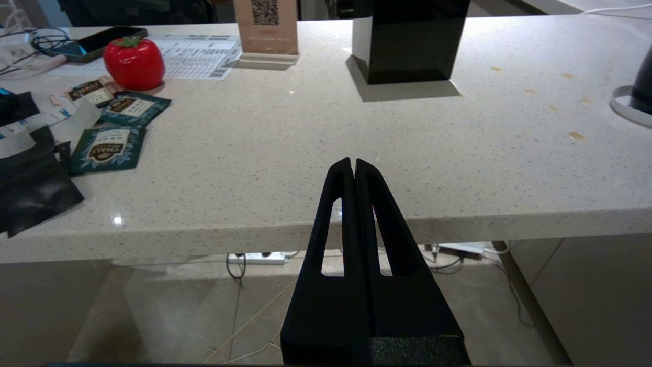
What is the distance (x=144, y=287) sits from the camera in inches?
50.13

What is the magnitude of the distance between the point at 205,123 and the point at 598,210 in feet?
1.497

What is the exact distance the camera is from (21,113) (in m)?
0.472

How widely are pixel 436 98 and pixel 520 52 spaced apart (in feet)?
0.869

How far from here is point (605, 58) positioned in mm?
598

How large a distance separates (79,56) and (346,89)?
499 mm

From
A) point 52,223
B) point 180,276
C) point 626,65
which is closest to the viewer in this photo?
point 52,223

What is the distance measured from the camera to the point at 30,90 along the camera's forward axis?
1.749 feet

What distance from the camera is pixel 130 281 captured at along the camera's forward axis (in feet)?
4.230

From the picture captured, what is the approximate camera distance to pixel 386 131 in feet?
1.430

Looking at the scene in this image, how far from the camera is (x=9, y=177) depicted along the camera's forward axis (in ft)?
1.181

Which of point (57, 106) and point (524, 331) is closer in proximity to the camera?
point (57, 106)

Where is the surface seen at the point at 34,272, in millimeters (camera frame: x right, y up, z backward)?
(-875, -267, -998)

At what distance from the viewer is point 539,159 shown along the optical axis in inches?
15.23

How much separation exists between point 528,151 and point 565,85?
0.215 metres

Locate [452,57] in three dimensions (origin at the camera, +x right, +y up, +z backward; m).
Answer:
(0.195, 0.194, -0.522)

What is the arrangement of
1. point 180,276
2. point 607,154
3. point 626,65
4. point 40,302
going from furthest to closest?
point 180,276
point 40,302
point 626,65
point 607,154

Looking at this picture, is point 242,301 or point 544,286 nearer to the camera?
point 544,286

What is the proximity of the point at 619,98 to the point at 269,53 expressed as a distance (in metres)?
0.543

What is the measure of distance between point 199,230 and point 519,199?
316 millimetres

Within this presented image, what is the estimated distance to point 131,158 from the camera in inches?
15.25

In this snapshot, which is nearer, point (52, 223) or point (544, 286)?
point (52, 223)

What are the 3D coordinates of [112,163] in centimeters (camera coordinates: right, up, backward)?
(-24.3, 2.3, -38.2)
